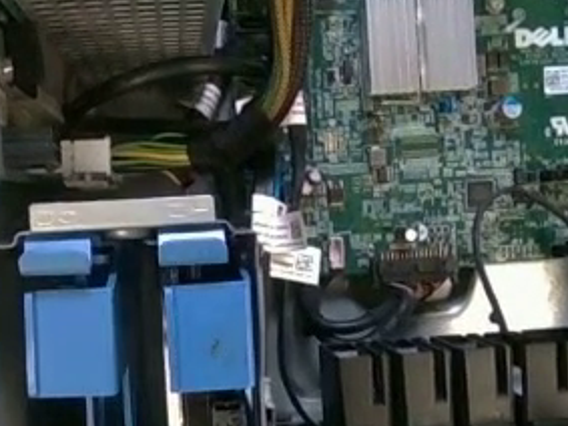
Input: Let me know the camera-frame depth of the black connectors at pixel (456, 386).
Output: It's about 26.7 centimetres away.
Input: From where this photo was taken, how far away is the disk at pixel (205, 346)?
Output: It's roughly 19.0 centimetres from the lens.
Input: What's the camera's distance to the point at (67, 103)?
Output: I'd estimate 25.9 centimetres.
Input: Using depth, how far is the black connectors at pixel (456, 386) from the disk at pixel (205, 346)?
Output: Roughly 11.1 centimetres.
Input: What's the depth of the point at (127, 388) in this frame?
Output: Approximately 22.3 centimetres.
